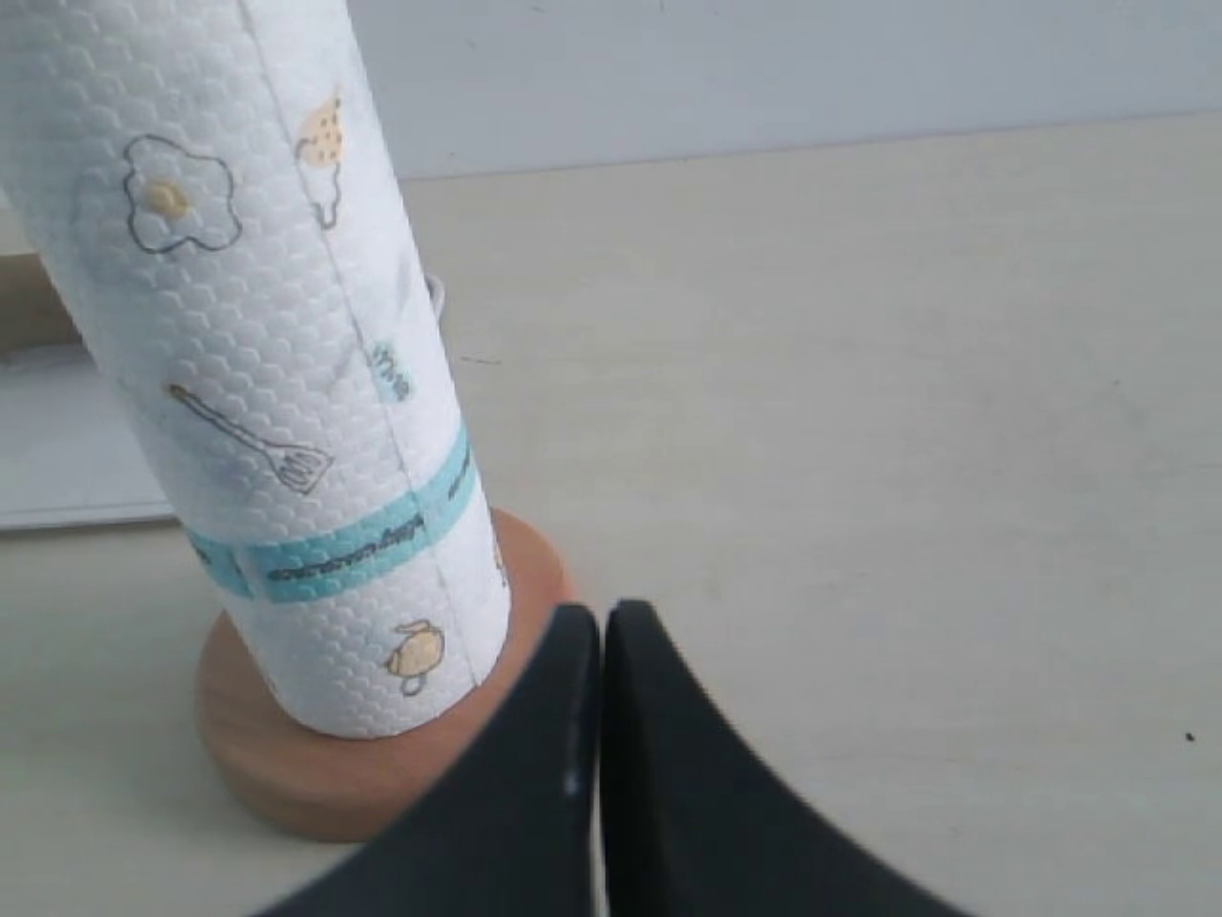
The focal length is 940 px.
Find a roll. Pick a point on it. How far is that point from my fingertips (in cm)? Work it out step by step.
Where the fingertips would meet: pixel (603, 670), depth: about 12.0 cm
Roll: pixel (289, 365), depth: about 18.9 cm
Forward = object depth - fingertip depth = 18.9 - 12.0 = 6.9 cm
Right of the fingertips: about -6.3 cm
Down from the fingertips: about -4.3 cm
Straight-line distance = sqrt(forward^2 + right^2 + down^2) = sqrt(6.9^2 + (-6.3)^2 + (-4.3)^2) = 10.3 cm
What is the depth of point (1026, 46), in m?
0.599
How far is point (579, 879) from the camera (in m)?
0.063
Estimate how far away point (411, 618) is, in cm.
24.4
